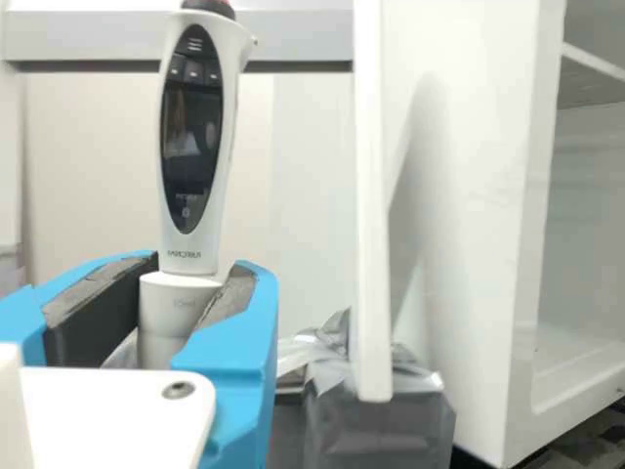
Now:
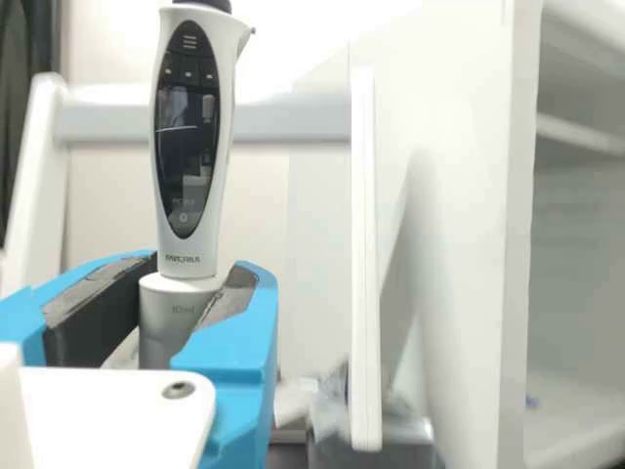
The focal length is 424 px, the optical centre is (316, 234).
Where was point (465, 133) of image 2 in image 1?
[483, 54]
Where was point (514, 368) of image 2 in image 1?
[527, 313]
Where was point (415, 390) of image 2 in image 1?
[418, 336]
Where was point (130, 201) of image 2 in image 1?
[99, 149]
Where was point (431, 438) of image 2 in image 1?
[441, 388]
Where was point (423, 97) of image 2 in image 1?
[433, 14]
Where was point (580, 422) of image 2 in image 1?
[580, 366]
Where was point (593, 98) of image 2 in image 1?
[603, 29]
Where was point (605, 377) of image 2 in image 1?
[600, 321]
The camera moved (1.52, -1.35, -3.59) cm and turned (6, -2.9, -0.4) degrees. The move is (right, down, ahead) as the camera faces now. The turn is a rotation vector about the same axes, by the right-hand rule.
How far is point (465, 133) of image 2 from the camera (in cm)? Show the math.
Match in image 1: (483, 54)
Lens distortion: small
With the camera's turn undone = (483, 54) rotated by (-6, 2.9, 0.4) degrees = (503, 102)
Parallax in x = 503 - 465 = 38 px
Pixels from centre = 503 - 316 = 187 px
Depth = (focal length × move right - pixels from centre × move ahead) / parallax = (424 × 1.52 - 187 × (-3.59)) / 38 = (644.48 - (-671.33)) / 38 = 1315.81 / 38 = 34.6 cm
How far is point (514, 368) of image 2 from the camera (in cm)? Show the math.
Match in image 1: (527, 313)
Lens distortion: small
With the camera's turn undone = (527, 313) rotated by (-6, 2.9, 0.4) degrees = (560, 365)
Parallax in x = 560 - 514 = 46 px
Pixels from centre = 560 - 316 = 244 px
Depth = (focal length × move right - pixels from centre × move ahead) / parallax = (424 × 1.52 - 244 × (-3.59)) / 46 = (644.48 - (-875.96)) / 46 = 1520.44 / 46 = 33.1 cm
